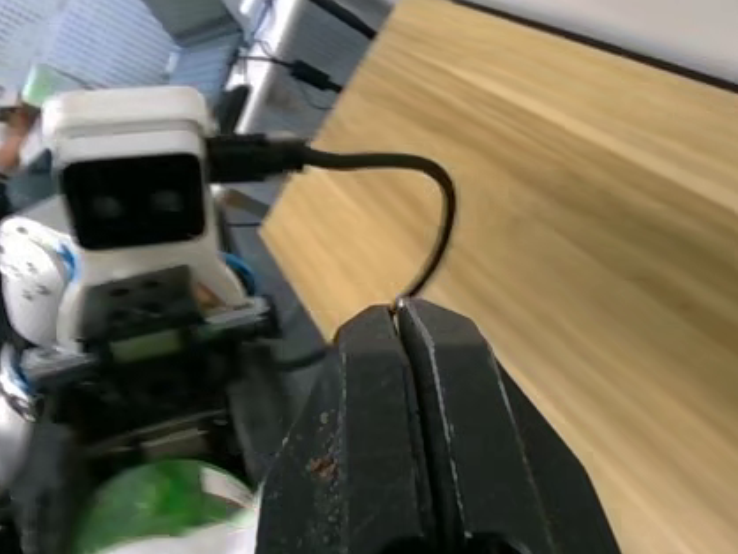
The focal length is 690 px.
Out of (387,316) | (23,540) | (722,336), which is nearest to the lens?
(387,316)

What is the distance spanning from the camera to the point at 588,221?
0.40m

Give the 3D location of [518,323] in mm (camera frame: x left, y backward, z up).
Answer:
(-89, -418, -28)

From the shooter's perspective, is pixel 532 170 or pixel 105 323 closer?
pixel 105 323

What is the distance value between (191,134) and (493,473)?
0.15 m

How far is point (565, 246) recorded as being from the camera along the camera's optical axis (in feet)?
1.34

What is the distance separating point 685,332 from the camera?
0.34 m

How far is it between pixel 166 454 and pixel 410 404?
164mm

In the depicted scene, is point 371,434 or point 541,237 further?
point 541,237

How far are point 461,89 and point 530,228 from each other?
155mm

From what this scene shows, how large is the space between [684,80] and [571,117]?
0.235ft

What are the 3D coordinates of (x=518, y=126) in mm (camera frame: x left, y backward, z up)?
(-101, -470, 103)

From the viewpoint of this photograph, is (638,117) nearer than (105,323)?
No

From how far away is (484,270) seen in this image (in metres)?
0.45

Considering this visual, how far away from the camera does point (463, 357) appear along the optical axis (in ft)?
0.26

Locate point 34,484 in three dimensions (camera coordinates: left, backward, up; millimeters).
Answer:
(87, -176, -54)

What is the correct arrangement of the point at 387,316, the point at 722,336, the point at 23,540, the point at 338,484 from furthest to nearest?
the point at 722,336, the point at 23,540, the point at 387,316, the point at 338,484

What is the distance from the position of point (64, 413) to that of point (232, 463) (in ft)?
0.18

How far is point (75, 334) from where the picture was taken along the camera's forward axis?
20.6cm

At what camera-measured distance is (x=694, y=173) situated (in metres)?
0.36

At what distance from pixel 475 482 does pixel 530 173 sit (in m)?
0.40

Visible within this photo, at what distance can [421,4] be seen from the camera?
2.092 feet

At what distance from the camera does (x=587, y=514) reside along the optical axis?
0.07 meters
